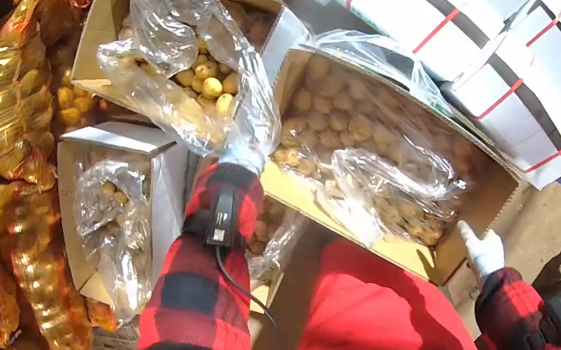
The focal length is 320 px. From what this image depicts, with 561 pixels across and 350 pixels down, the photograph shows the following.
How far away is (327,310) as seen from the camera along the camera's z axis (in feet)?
1.73

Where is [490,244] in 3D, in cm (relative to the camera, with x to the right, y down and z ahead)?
(32.3, 9.6, 39.8)

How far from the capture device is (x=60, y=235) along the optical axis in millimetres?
614

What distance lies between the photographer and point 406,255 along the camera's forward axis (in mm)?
524

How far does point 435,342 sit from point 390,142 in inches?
14.49

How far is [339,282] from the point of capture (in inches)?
23.66

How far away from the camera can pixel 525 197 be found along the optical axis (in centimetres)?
104.9

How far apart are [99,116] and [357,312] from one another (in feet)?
2.66

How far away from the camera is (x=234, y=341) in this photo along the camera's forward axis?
271 millimetres

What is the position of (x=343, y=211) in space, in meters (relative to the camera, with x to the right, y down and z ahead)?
(0.106, 0.061, 0.517)

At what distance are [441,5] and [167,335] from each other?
2.716ft

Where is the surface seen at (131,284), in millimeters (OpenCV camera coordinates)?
(-351, 234, 636)

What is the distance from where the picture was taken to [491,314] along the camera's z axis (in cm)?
30.7

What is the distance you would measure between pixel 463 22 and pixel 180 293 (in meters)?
0.81

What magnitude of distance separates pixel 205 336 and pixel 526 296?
0.38m

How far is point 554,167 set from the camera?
64.2cm

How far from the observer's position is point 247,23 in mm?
539
